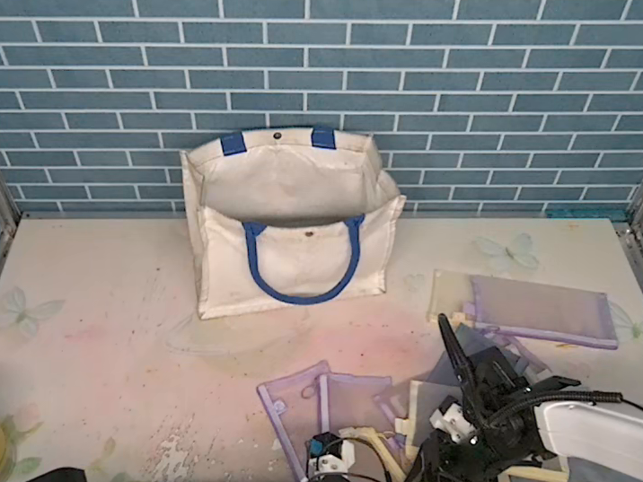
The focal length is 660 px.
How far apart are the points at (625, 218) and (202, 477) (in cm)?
92.9
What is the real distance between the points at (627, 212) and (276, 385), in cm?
77.7
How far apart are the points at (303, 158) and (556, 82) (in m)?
0.423
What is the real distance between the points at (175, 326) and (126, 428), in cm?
18.9
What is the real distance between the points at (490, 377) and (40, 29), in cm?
80.7
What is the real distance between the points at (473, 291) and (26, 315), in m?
0.748
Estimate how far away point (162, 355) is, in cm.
104.8
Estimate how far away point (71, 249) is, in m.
1.202
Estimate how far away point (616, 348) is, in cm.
104.2
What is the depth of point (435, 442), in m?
0.818
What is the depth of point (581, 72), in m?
1.034
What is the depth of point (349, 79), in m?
1.045
